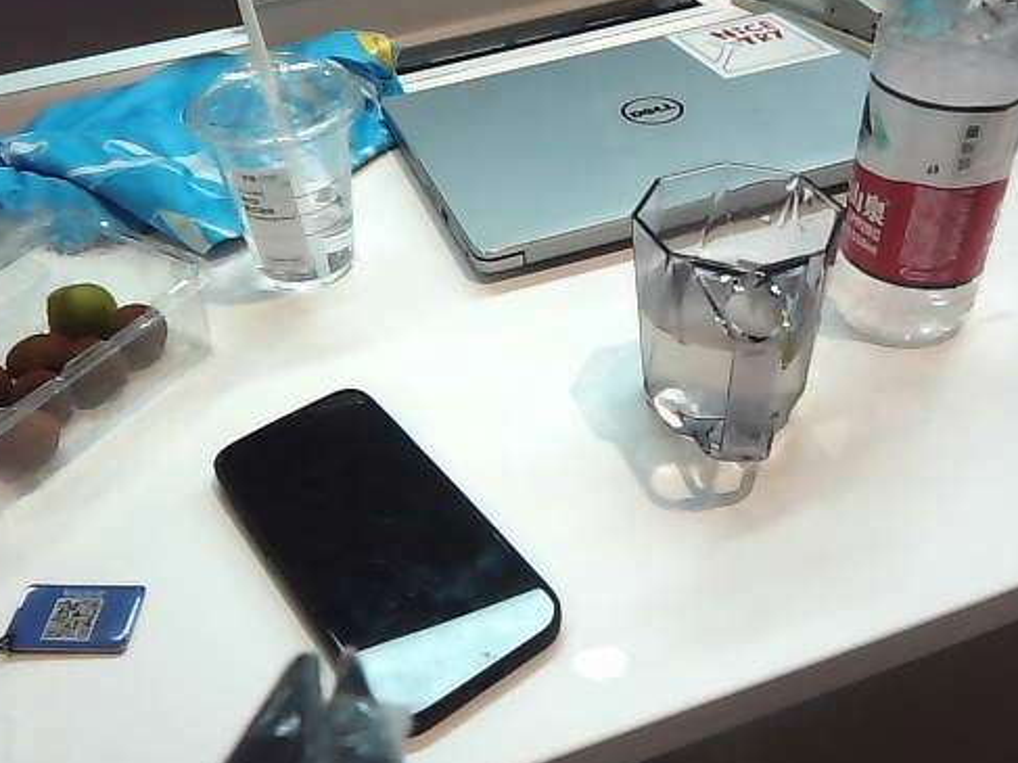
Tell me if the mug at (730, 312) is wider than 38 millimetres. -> Yes.
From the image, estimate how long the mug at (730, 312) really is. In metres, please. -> 0.117
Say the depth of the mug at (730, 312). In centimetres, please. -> 35.0
